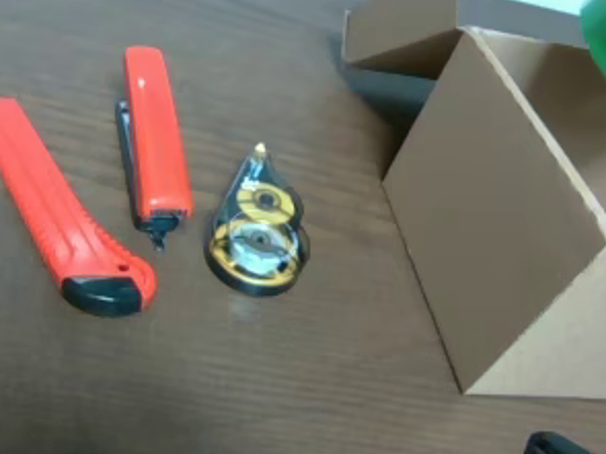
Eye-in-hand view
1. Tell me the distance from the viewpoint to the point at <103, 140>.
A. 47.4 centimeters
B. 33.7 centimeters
B
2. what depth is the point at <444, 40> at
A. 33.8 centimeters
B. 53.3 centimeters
A
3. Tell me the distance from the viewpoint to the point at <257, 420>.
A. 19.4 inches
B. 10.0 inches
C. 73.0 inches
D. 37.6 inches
B
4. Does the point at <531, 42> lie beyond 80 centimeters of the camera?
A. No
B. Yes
A
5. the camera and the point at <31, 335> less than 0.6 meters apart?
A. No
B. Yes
B
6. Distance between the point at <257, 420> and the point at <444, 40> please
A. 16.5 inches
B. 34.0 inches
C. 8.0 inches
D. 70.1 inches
C
